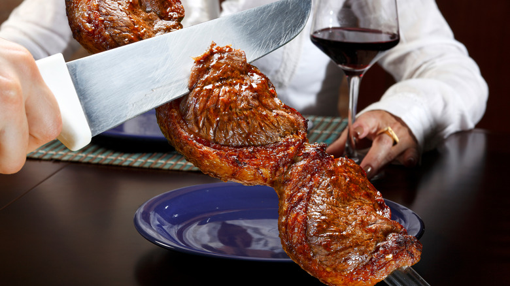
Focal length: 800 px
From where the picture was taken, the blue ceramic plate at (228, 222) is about 740 mm away.
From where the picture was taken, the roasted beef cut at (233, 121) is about 637 mm away.
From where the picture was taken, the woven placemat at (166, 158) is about 948 mm away.
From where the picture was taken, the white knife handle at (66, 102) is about 571 mm away.
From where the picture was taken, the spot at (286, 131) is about 648 mm away.
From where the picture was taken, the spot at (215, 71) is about 642 mm away.
